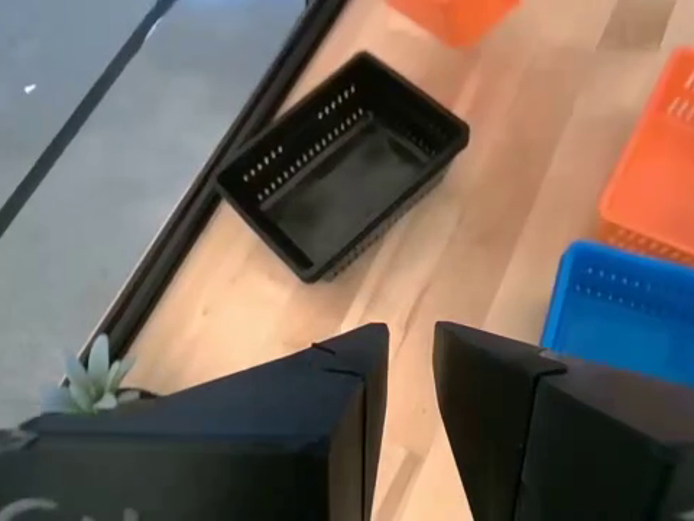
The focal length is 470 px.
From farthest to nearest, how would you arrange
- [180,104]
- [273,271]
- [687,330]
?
[180,104]
[273,271]
[687,330]

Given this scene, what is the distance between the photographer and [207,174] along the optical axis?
40.9 centimetres

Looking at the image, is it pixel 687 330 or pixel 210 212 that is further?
pixel 210 212

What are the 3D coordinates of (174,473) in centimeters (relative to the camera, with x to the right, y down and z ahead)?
(-1.3, 1.6, 3.6)

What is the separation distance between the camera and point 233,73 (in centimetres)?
171.5

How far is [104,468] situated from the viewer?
0.119ft

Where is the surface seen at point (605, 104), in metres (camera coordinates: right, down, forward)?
(0.215, -0.130, 0.380)

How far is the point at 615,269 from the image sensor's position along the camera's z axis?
28.2cm

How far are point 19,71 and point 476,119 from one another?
2172mm

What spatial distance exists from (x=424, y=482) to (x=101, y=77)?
2007 millimetres

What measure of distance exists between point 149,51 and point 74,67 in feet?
1.02

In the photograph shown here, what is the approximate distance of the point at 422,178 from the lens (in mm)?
313

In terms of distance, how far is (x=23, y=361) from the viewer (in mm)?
1401

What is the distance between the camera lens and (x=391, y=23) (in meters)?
0.46

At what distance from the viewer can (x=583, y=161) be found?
363 millimetres

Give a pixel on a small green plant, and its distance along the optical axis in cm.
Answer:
(91, 379), 28.1 cm

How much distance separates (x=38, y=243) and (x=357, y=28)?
1.51m
